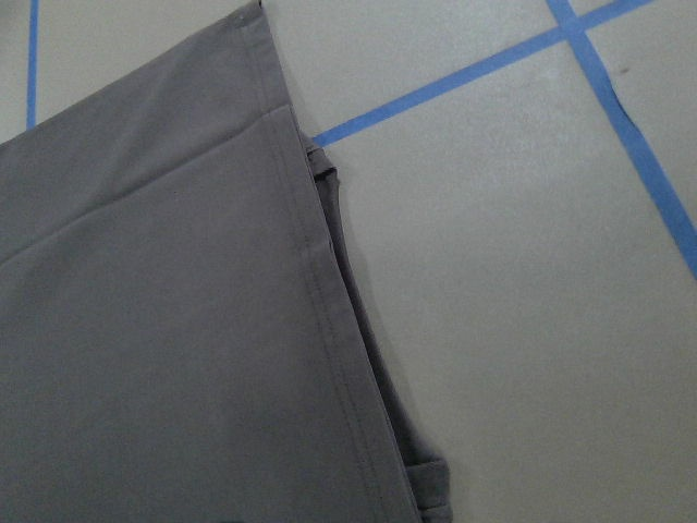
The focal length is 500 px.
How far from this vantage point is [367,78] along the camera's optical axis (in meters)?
0.313

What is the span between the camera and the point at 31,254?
1.235ft

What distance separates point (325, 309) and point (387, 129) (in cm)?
11.3

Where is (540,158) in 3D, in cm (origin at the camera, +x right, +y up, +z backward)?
(9.7, 5.2, -25.7)

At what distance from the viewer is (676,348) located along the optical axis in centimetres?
21.2

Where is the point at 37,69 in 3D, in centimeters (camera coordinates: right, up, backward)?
(-28.1, 17.1, -45.0)

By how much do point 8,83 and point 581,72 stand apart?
482 mm

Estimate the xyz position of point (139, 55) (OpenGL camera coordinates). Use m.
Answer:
(-0.168, 0.164, -0.402)

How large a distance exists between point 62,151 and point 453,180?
316mm

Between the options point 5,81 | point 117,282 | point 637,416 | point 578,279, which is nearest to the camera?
point 637,416

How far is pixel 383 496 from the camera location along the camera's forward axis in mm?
233

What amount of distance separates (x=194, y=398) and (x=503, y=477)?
17.1 cm

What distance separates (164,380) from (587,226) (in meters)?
0.247

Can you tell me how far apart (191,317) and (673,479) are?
25.4cm

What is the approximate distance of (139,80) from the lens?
393 mm

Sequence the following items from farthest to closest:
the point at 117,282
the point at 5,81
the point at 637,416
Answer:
the point at 5,81, the point at 117,282, the point at 637,416

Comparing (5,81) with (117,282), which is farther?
(5,81)

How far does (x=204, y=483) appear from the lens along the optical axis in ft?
0.885

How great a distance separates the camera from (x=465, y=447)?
0.230 metres

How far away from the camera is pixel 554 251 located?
0.241 m

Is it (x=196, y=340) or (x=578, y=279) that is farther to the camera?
(x=196, y=340)

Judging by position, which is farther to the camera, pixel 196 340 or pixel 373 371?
pixel 196 340

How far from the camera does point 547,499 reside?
0.698 feet
